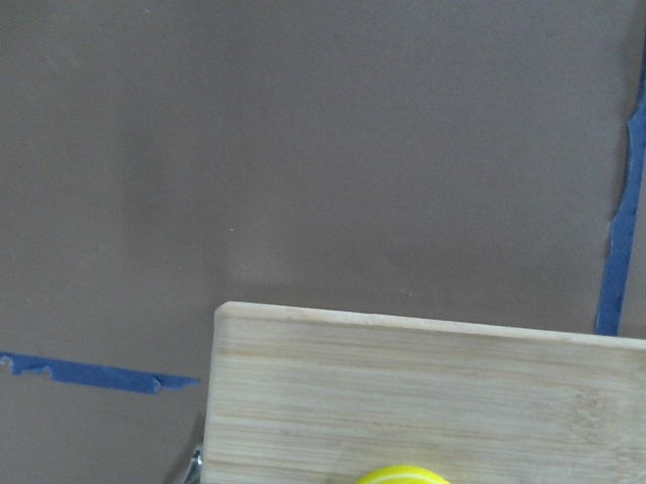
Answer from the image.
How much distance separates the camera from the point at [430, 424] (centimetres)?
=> about 19.2 cm
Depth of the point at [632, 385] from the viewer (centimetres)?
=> about 18.8 cm
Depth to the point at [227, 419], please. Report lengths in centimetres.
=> about 19.5 cm
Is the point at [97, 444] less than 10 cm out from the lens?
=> nope
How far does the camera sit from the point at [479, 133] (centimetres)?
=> about 20.5 cm
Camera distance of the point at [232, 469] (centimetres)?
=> about 19.6 cm
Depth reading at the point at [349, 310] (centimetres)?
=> about 20.9 cm
